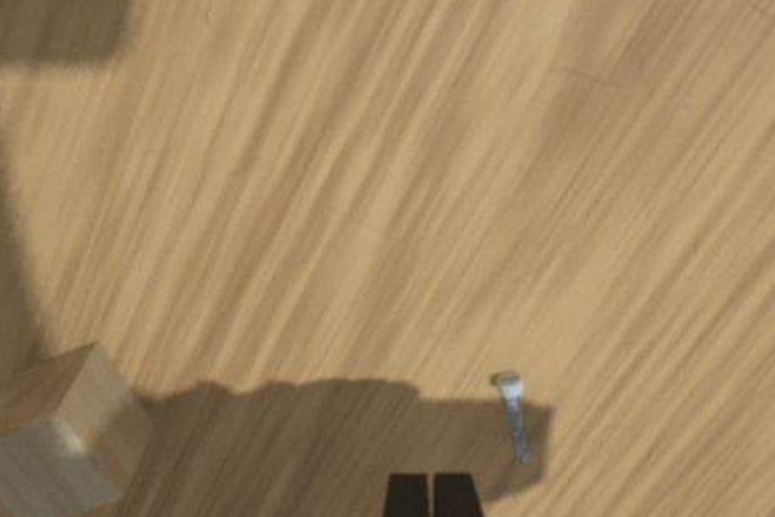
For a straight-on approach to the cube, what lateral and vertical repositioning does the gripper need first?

Left 7.3 centimetres, up 0.6 centimetres.

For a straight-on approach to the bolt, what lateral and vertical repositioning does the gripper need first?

Right 2.0 centimetres, up 0.4 centimetres.

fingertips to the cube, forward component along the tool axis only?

~1.4 centimetres.

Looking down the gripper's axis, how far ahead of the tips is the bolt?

~3.2 centimetres.

